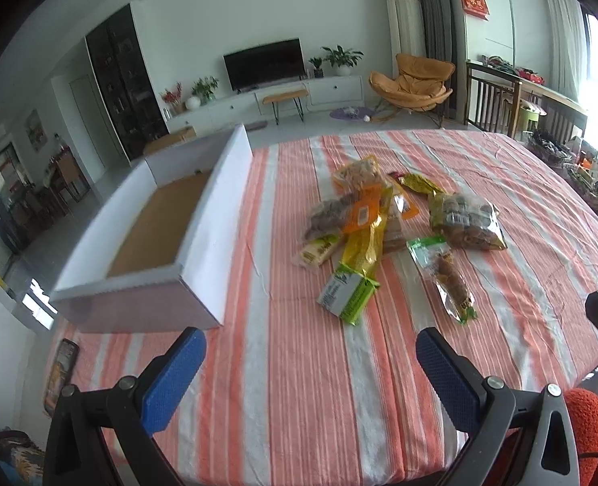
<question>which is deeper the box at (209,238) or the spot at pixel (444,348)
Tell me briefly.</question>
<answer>Looks like the box at (209,238).</answer>
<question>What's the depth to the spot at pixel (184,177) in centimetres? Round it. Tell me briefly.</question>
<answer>The depth is 65 cm.</answer>
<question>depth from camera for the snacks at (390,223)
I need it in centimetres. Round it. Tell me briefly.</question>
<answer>Roughly 33 cm from the viewpoint.</answer>
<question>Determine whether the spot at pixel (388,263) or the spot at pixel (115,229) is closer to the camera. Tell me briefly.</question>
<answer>That would be the spot at pixel (388,263).</answer>
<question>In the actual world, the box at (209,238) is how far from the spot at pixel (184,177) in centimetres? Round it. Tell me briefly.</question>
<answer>They're about 44 cm apart.</answer>
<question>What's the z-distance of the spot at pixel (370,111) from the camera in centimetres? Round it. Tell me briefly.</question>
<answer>Maybe 222 cm.</answer>
